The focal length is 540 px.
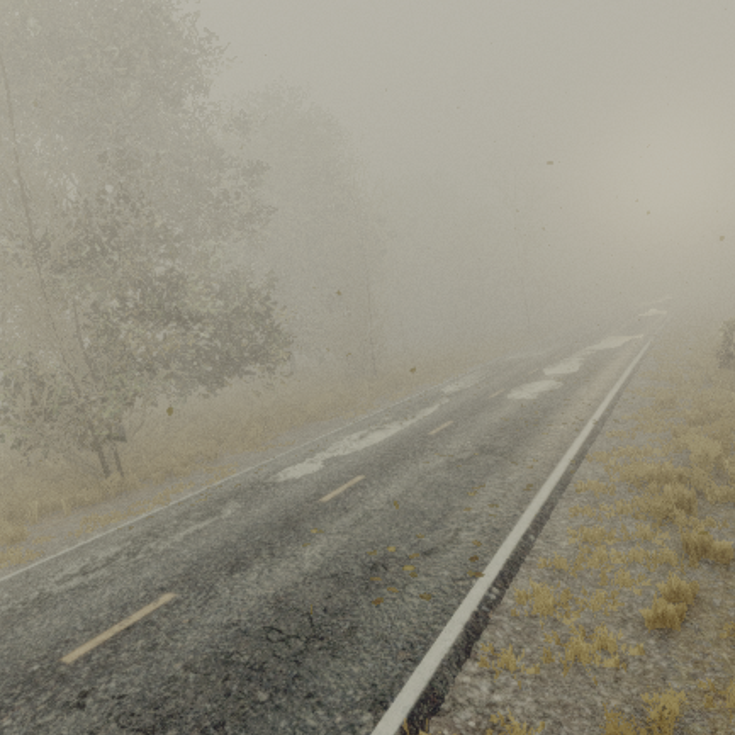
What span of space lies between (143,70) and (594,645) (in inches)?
652

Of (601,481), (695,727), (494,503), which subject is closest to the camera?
(695,727)

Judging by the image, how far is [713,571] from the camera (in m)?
6.96

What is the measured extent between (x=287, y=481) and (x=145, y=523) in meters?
2.98

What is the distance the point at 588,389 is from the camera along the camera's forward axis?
1841cm

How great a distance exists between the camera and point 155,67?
49.1 ft

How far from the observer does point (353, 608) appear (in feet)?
21.5

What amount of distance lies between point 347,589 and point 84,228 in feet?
38.0

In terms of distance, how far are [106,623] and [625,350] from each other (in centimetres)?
2629

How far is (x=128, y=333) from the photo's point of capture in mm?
14290

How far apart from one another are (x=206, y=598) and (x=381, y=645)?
2534mm

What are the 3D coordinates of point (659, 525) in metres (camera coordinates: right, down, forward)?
(4.25, 2.29, 8.30)

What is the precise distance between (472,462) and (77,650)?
7.88 m

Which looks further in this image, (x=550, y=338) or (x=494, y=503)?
(x=550, y=338)

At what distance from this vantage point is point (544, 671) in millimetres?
5494

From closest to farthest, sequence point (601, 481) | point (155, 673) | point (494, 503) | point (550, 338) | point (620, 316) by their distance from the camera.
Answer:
point (155, 673) → point (494, 503) → point (601, 481) → point (550, 338) → point (620, 316)

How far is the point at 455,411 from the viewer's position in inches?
672

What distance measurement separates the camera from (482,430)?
14.3 m

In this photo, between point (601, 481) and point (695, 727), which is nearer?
point (695, 727)

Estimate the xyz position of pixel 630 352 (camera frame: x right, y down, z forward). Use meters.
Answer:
(12.49, -0.78, 26.58)

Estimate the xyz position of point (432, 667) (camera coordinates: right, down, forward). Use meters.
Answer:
(0.61, 2.91, 5.47)

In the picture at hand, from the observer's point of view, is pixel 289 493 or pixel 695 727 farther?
pixel 289 493

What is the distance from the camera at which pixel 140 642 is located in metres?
6.21
